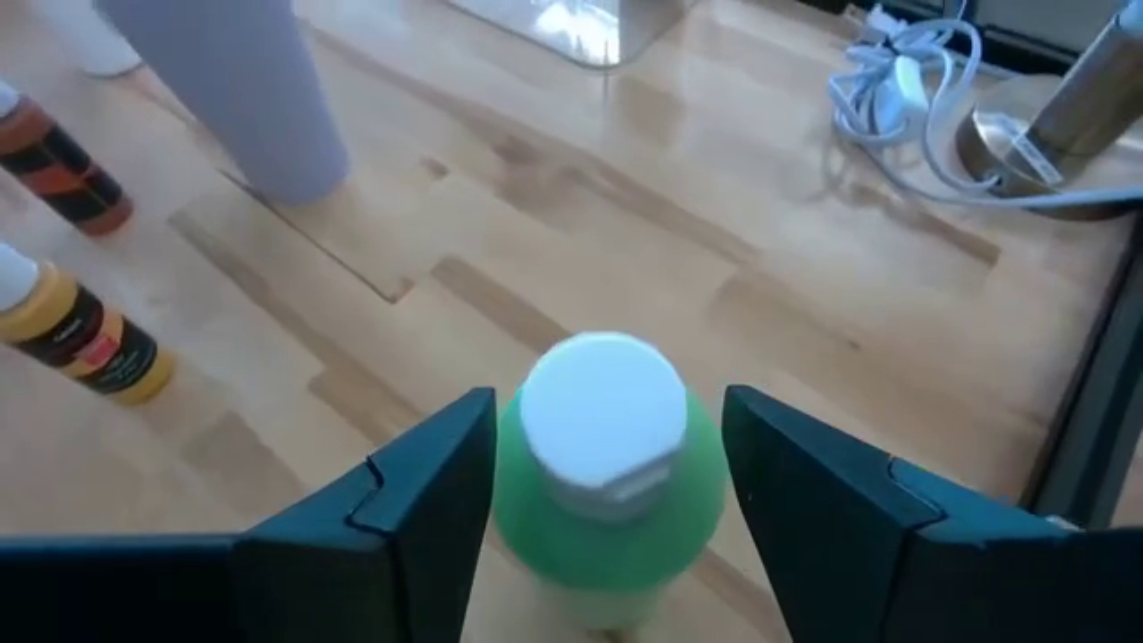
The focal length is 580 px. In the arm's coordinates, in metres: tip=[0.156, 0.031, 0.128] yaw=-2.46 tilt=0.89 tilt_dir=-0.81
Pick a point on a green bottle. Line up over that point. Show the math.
Green bottle: pixel (608, 454)
Spot straight below the gripper: (622, 414)
Error right in the picture ≈ -0.002 m
Error up in the picture ≈ -0.012 m
Picture right, in the arm's axes = (cos(yaw), sin(yaw)) = (cos(-2.46), sin(-2.46)) = (-0.777, -0.630)
Picture up, in the arm's axes = (-sin(yaw), cos(yaw)) = (0.630, -0.777)
Move = error right × picture right + error up × picture up = -0.002 × (-0.777, -0.630) + (-0.012) × (0.630, -0.777) = (-0.006, 0.011) m
New position = tip + move = (0.156, 0.031) + (-0.006, 0.011) = (0.150, 0.042) m
Distance to move = √((-0.006)² + 0.011²) = 0.013 m
Lined up already (within 0.02 m)? 0.013 < 0.02, so yes
